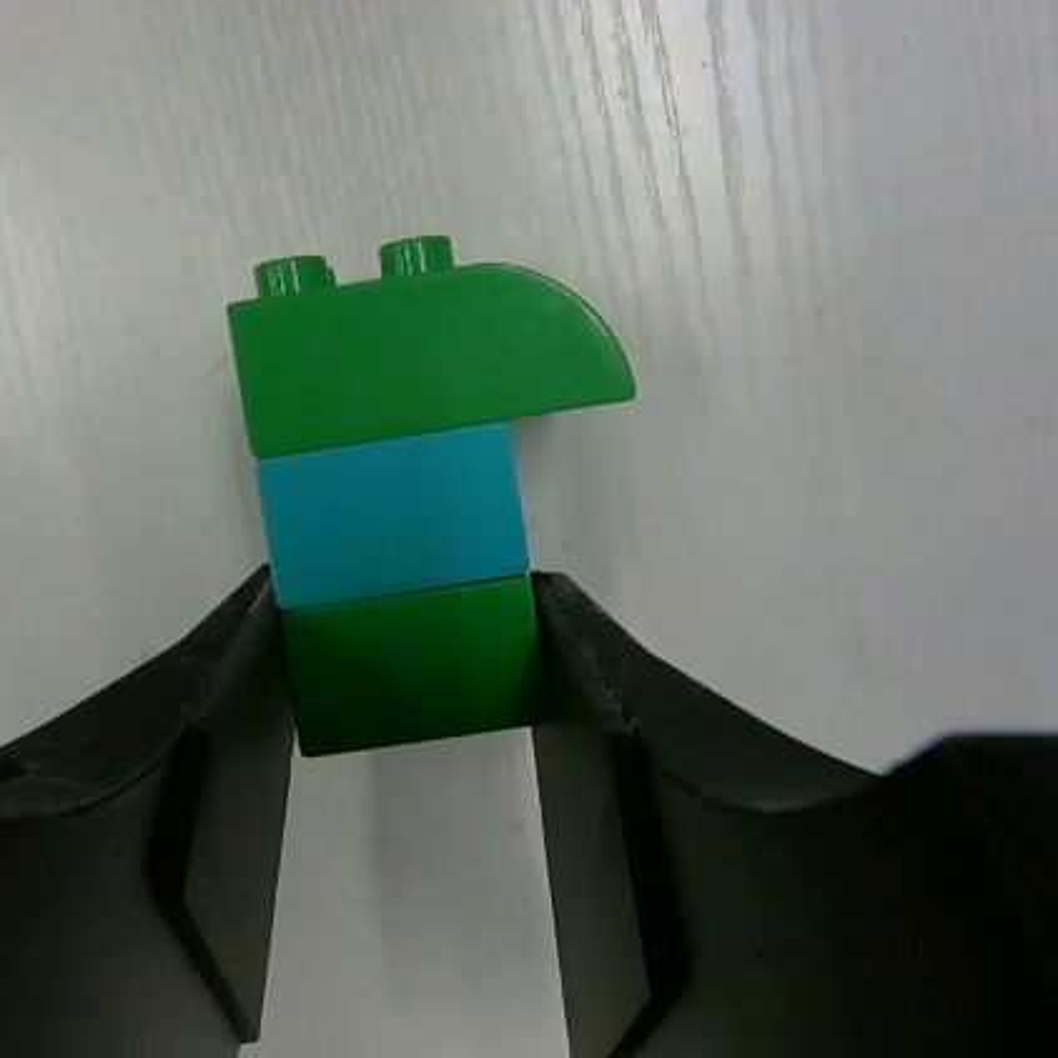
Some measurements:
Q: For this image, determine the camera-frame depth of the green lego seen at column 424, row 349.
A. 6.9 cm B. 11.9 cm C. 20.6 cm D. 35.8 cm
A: B
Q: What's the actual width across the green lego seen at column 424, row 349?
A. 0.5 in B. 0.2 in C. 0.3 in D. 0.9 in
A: D
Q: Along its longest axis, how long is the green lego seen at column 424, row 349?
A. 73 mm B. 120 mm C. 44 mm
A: C
